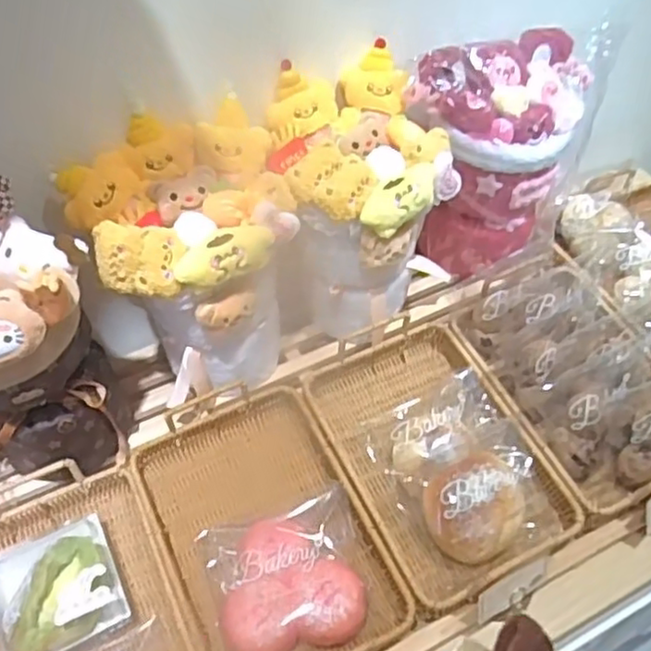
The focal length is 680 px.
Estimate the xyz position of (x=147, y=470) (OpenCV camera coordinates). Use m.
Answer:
(-0.200, 0.163, 0.761)

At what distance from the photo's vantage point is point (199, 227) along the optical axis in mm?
689

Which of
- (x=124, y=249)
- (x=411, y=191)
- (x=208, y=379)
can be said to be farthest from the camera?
(x=208, y=379)

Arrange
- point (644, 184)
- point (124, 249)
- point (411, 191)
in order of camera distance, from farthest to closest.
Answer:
point (644, 184) → point (411, 191) → point (124, 249)

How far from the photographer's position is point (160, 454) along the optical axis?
2.533 ft

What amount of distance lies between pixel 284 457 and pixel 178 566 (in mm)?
166

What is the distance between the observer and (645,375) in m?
0.801

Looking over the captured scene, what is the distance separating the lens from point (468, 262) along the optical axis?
0.943m

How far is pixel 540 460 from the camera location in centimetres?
74.6

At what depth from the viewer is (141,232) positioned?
658 millimetres

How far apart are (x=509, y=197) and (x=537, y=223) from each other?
0.108m

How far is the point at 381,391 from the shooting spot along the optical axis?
83.1 cm

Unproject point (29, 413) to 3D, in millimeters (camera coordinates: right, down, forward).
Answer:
(-310, 92, 709)

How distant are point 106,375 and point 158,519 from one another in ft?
0.566

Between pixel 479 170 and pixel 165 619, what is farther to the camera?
pixel 479 170

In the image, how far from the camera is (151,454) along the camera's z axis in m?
0.769

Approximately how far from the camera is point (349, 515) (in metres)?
0.720

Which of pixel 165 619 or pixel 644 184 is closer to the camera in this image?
pixel 165 619

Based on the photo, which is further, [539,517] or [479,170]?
[479,170]

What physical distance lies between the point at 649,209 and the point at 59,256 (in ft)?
2.786

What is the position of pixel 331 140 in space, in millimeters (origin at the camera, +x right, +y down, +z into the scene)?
(7, -205, 751)

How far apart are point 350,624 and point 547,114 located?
60.6 centimetres

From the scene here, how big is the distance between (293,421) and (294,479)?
0.071 metres
